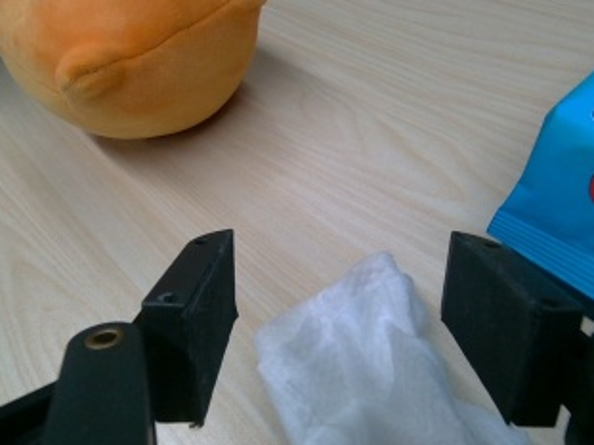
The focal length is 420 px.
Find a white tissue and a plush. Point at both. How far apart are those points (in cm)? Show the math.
White tissue: pixel (365, 402), depth ~ 12.7 cm
Plush: pixel (132, 65), depth ~ 18.5 cm
Gap across the image ~ 15.8 cm
Depth gap = 18.5 - 12.7 = 5.8 cm
Total distance = sqrt(gap across the image**2 + depth gap**2) = sqrt(15.8**2 + 5.8**2) = 16.8 cm
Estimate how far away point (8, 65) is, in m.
0.201
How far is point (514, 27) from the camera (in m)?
0.264
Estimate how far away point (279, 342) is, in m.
0.146
